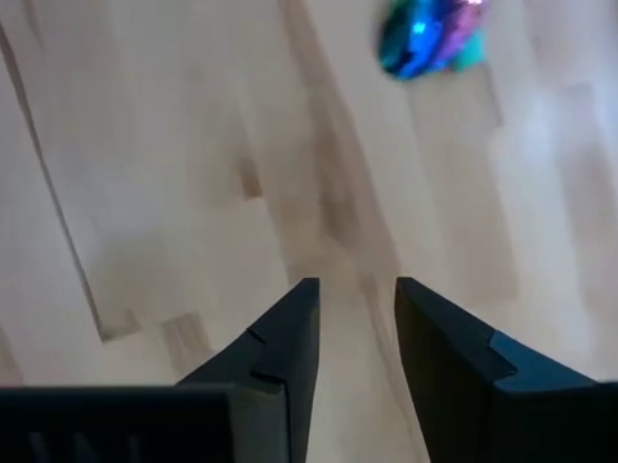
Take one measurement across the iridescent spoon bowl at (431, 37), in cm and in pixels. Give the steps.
Actual span ≈ 5.7 cm
Opposite edges: (379, 40), (483, 40)
Span in the image = 483 − 379 = 104 px
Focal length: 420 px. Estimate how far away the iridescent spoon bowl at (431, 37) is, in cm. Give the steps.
Depth = focal length × actual span ÷ span in the image = 420 × 5.7 ÷ 104 = 23.0 cm
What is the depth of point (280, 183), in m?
0.205
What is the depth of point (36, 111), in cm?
17.4
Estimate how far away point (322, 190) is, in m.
0.212
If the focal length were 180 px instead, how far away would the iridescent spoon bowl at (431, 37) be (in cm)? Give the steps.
Depth = focal length × actual span ÷ span in the image = 180 × 5.7 ÷ 104 = 9.9 cm
